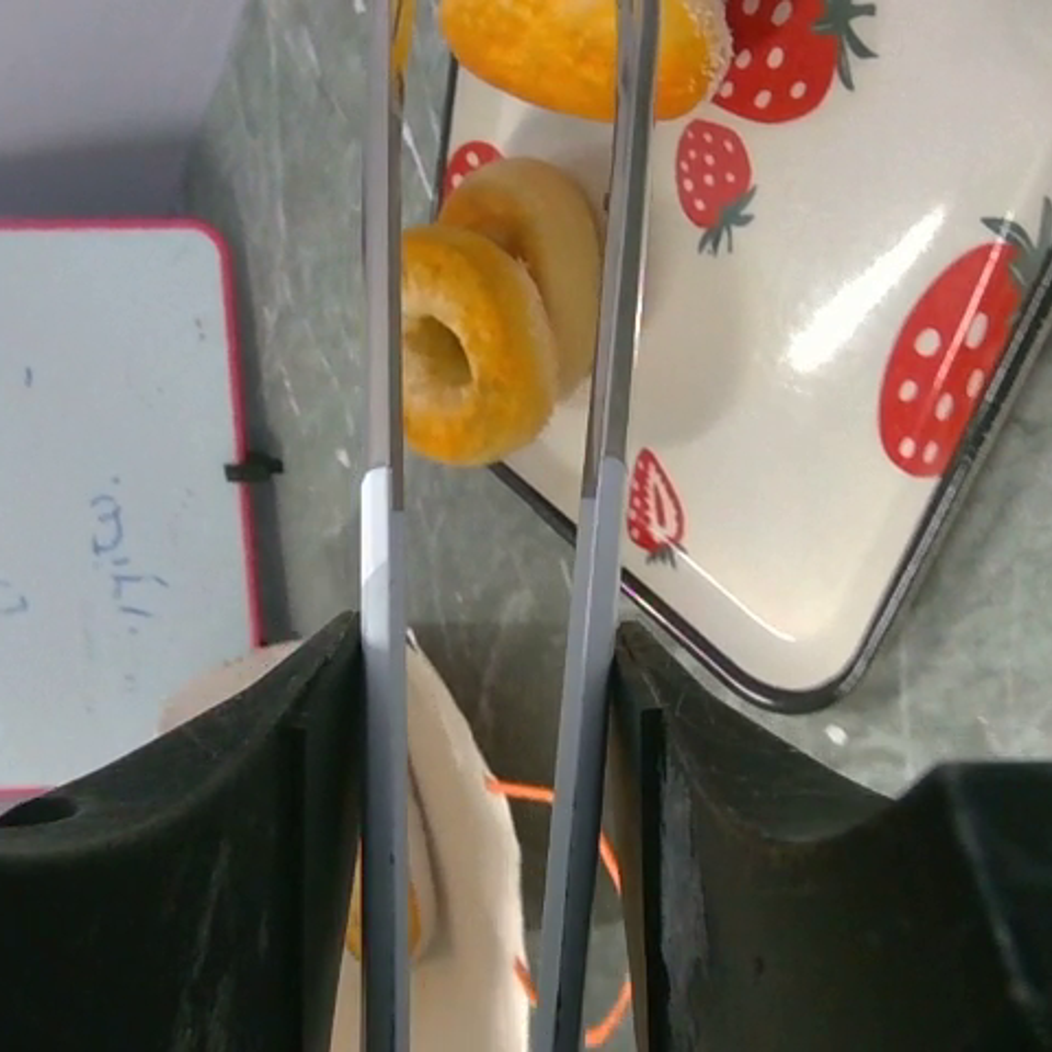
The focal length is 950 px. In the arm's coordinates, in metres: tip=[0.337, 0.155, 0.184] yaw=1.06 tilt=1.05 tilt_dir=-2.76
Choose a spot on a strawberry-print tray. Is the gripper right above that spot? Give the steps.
Strawberry-print tray: pixel (890, 174)
Where the gripper would land: (1050, 475)
Gap right in the image ≈ -0.053 m
Gap up in the image ≈ 0.076 m
Image right, in the arm's axes = (cos(yaw), sin(yaw)) = (cos(1.06), sin(1.06)) = (0.489, 0.872)
Image up, in the arm's axes = (-sin(yaw), cos(yaw)) = (-0.872, 0.489)
Move = gap right · image right + gap up · image up = -0.053 · (0.489, 0.872) + 0.076 · (-0.872, 0.489) = (-0.092, -0.009) m
Goal = tip + move = (0.337, 0.155) + (-0.092, -0.009) = (0.245, 0.146) m
Length of the move = √((-0.092)² + (-0.009)²) = 0.092 m
Lined up (within 0.02 m)? 0.092 ≥ 0.02, so no
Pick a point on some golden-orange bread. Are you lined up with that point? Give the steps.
Golden-orange bread: pixel (535, 44)
Where the gripper would land: (1050, 475)
Gap right in the image ≈ -0.139 m
Gap up in the image ≈ 0.115 m
Image right, in the arm's axes = (cos(yaw), sin(yaw)) = (cos(1.06), sin(1.06)) = (0.489, 0.872)
Image up, in the arm's axes = (-sin(yaw), cos(yaw)) = (-0.872, 0.489)
Move = gap right · image right + gap up · image up = -0.139 · (0.489, 0.872) + 0.115 · (-0.872, 0.489) = (-0.168, -0.065) m
Goal = tip + move = (0.337, 0.155) + (-0.168, -0.065) = (0.169, 0.090) m
Length of the move = √((-0.168)² + (-0.065)²) = 0.180 m
Lined up (within 0.02 m)? 0.180 ≥ 0.02, so no
